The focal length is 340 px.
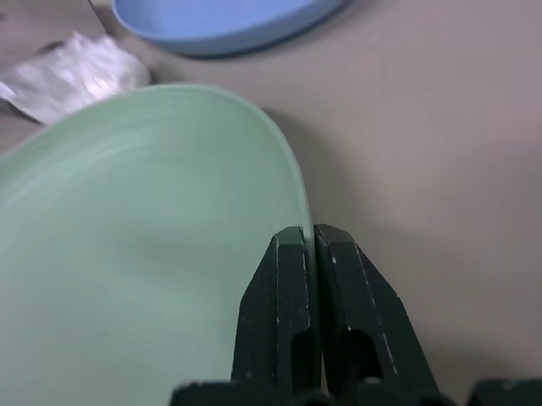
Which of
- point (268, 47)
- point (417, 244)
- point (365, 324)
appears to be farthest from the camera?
point (268, 47)

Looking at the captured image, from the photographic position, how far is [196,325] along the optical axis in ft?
0.372

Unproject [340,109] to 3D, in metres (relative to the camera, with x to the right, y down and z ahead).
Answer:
(0.033, -0.041, 0.146)

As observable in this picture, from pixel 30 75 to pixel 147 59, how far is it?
68 millimetres

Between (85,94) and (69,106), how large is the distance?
0.47 inches

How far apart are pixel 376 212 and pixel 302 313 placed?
6.6 cm

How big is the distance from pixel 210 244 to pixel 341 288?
6.8 cm

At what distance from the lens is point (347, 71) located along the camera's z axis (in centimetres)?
15.5

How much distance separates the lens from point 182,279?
123 mm

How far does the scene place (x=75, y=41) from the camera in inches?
7.47

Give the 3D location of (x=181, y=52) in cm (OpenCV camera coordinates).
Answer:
(-5.0, -8.8, 19.5)

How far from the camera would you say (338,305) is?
6.7cm

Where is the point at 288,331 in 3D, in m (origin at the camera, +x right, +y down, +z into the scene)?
(0.004, 0.024, 0.062)

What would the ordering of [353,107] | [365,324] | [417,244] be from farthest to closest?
1. [353,107]
2. [417,244]
3. [365,324]

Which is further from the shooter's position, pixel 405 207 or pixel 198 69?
pixel 198 69

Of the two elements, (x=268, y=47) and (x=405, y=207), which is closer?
(x=405, y=207)

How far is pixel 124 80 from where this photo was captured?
17.9 cm

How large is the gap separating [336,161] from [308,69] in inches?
2.22

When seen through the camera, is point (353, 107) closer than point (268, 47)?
Yes

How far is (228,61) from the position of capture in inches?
7.23

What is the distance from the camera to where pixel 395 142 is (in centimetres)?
13.1

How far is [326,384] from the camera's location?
0.073 meters

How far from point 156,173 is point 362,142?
94 mm
